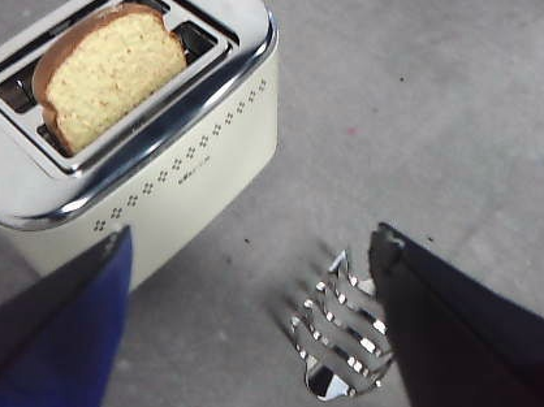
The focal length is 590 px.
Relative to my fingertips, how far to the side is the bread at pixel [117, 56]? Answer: 0.090 m to the left
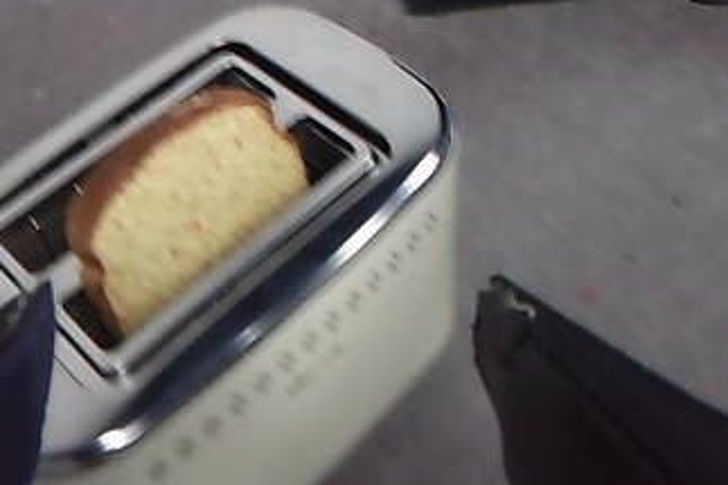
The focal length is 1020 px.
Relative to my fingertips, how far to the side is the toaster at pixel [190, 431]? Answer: 0.031 m to the left
